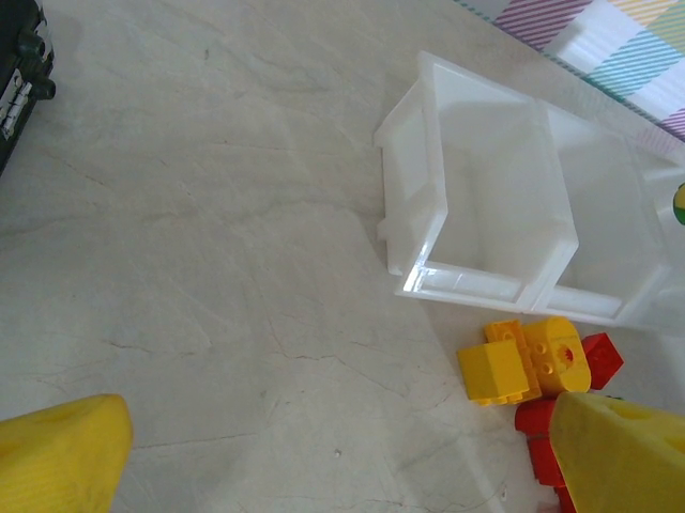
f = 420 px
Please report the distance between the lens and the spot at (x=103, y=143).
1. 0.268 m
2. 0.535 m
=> 1.
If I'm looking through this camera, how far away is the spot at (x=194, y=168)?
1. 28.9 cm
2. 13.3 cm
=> 1.
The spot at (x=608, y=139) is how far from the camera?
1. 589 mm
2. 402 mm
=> 2.
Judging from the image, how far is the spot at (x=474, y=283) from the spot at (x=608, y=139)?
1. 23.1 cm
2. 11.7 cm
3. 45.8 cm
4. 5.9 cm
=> 1.
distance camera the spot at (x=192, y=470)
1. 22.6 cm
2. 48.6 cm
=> 1.
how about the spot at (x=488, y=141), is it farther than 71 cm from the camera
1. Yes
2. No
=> 2.
